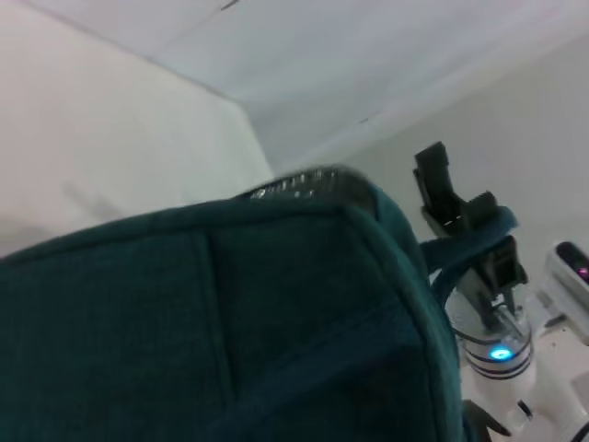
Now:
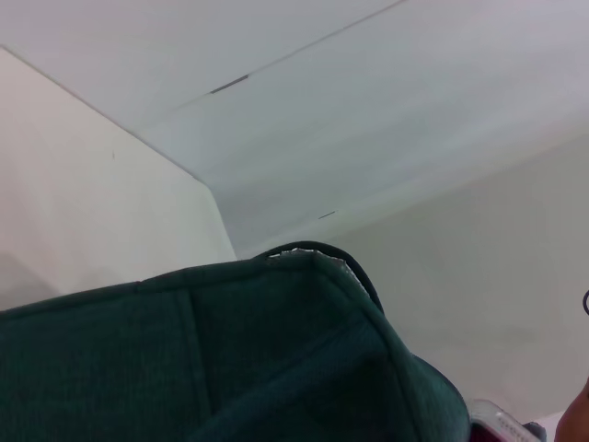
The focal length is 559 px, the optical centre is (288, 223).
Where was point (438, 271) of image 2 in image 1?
[486, 168]
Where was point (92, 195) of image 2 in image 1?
[114, 129]
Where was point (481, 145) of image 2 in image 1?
[527, 30]
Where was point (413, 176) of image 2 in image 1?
[454, 71]
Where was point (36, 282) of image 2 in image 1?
[65, 219]
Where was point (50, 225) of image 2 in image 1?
[73, 163]
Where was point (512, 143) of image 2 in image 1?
[561, 24]
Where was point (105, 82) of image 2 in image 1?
[113, 12]
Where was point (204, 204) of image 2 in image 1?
[234, 123]
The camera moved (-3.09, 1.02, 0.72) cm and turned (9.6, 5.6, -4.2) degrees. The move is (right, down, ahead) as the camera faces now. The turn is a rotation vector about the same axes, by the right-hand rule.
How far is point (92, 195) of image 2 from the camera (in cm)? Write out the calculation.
Match in image 1: (114, 129)
Lens distortion: small
Without the rotation = (114, 129) rotated by (-9.6, -5.6, 4.2) degrees = (59, 207)
Disparity in x = 59 - 92 = -33 px
Pixels from centre = 59 - 288 = -229 px
Depth = (focal length * move right - pixels from centre * move ahead) / disparity = (559 * (-3.09) - (-229) * 0.72) / (-33) = (-1727.31 - (-164.88)) / (-33) = -1562.43 / (-33) = 47.3 cm
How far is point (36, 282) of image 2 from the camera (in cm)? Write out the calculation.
Match in image 1: (65, 219)
Lens distortion: small
Without the rotation = (65, 219) rotated by (-9.6, -5.6, 4.2) degrees = (-7, 296)
Disparity in x = -7 - 36 = -43 px
Pixels from centre = -7 - 288 = -295 px
Depth = (focal length * move right - pixels from centre * move ahead) / disparity = (559 * (-3.09) - (-295) * 0.72) / (-43) = (-1727.31 - (-212.4)) / (-43) = -1514.91 / (-43) = 35.2 cm
